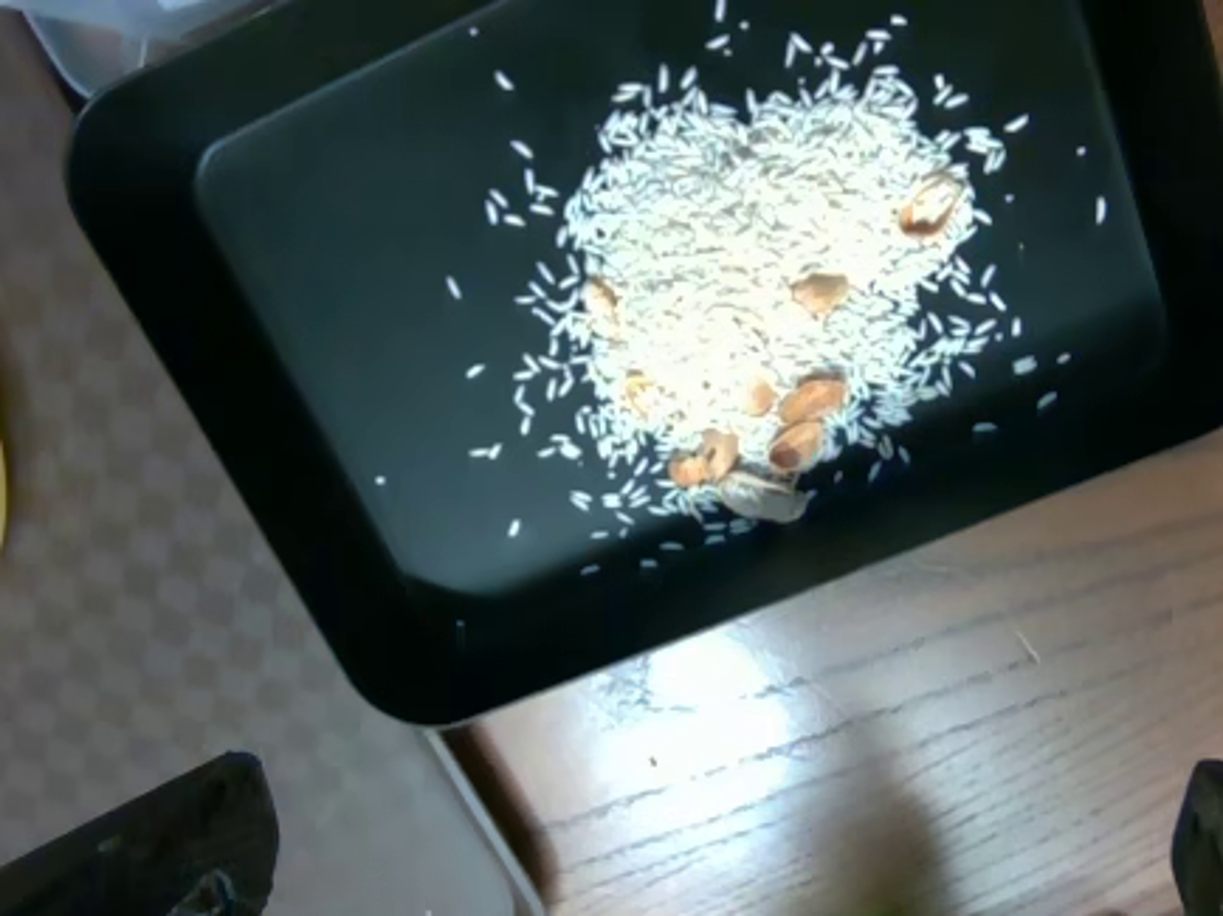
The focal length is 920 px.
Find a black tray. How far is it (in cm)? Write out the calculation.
Position in the image: (286, 164)
Opposite edges: (205, 426), (1206, 47)
Apparent size = sqrt((1206 - 205)**2 + (426 - 47)**2) = 1070 px
Physical size ~ 27.2 cm
Depth = focal length * physical size / apparent size = 920 * 27.2 / 1070 = 23.4 cm
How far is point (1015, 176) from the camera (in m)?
0.257
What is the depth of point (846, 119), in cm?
25.2
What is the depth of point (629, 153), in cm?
25.5
